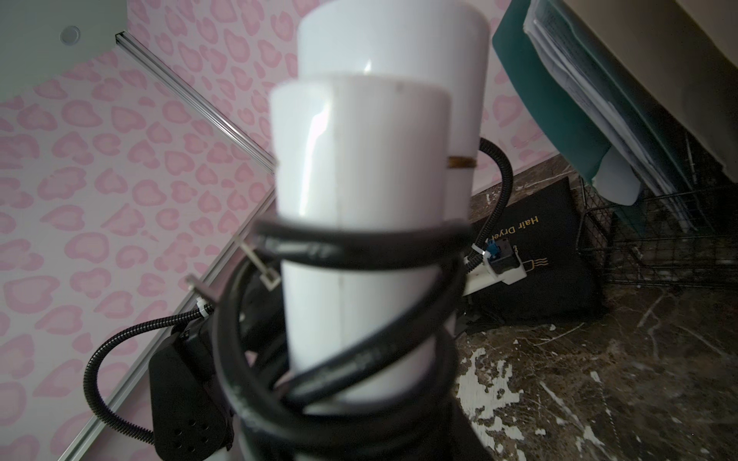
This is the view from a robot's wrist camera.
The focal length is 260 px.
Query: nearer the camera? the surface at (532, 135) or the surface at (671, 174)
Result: The surface at (671, 174)
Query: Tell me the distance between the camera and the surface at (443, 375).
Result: Approx. 6.5 cm
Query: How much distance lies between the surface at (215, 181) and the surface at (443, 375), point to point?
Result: Approx. 88.7 cm
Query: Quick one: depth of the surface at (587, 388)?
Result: Approx. 29.4 cm
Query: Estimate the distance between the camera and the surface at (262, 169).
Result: Approx. 89.1 cm
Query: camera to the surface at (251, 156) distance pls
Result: Approx. 87.3 cm
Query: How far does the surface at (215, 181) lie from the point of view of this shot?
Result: Approx. 79.0 cm
